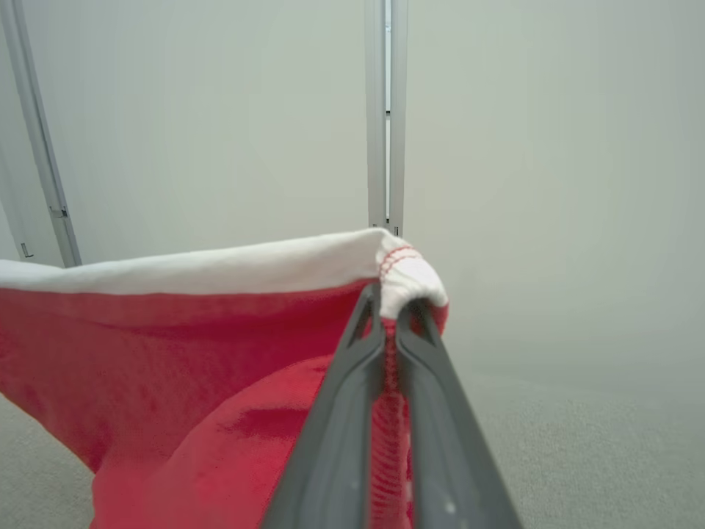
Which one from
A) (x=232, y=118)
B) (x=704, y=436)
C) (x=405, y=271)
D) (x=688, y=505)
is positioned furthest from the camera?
(x=232, y=118)

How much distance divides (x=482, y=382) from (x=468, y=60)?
1.809 ft

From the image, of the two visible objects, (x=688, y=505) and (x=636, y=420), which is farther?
(x=636, y=420)

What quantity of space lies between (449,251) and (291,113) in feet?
1.474

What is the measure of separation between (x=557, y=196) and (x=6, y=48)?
1.419 meters

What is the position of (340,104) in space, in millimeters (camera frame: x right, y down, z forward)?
(-24, -328, 741)

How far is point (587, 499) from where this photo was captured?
303 millimetres

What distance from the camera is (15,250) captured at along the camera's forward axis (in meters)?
0.877

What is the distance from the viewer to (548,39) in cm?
57.7

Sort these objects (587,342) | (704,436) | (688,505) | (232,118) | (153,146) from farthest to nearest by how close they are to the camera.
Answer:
(153,146)
(232,118)
(587,342)
(704,436)
(688,505)

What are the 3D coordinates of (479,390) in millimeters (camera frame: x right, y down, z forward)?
(165, 164, 459)

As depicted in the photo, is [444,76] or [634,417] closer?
[634,417]

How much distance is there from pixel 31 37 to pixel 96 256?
0.626m

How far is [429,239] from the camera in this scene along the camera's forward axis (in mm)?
755

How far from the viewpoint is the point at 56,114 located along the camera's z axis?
1.042m

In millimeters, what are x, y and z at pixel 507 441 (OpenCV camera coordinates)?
(164, 188, 370)

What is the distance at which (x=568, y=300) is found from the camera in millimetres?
685

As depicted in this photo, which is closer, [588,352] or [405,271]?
[405,271]

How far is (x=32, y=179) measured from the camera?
1073 mm

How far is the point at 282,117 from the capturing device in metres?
0.796

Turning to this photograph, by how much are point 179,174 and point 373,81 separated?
55.3cm

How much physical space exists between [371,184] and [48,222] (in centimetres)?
104.3

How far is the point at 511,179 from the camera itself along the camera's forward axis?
0.662 metres
